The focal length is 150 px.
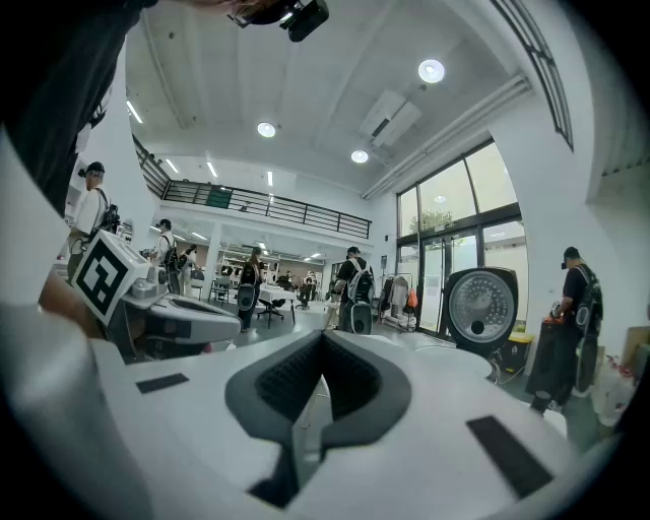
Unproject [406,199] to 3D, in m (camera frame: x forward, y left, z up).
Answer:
(4.676, -2.743, 1.926)

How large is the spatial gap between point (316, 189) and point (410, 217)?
3.46m

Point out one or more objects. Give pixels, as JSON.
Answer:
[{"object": "cooker lid", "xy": [483, 304]}]

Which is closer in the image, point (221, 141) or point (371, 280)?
point (371, 280)

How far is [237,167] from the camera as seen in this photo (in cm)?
487.4

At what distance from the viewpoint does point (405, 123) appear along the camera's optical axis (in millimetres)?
2882

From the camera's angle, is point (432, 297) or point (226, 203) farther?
point (226, 203)

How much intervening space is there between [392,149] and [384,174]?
91.1cm

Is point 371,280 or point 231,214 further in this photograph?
point 231,214

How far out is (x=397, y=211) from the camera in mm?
4867

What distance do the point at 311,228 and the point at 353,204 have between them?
2181 mm

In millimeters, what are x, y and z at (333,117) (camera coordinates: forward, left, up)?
(3554, -225, 4056)

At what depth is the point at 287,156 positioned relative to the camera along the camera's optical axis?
481.5cm

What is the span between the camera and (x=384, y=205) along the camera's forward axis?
5.40 m

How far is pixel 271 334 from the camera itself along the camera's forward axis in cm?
262.4

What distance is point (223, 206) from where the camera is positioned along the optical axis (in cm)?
415.5

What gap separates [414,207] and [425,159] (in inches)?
57.25

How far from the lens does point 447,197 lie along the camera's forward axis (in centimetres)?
317.1
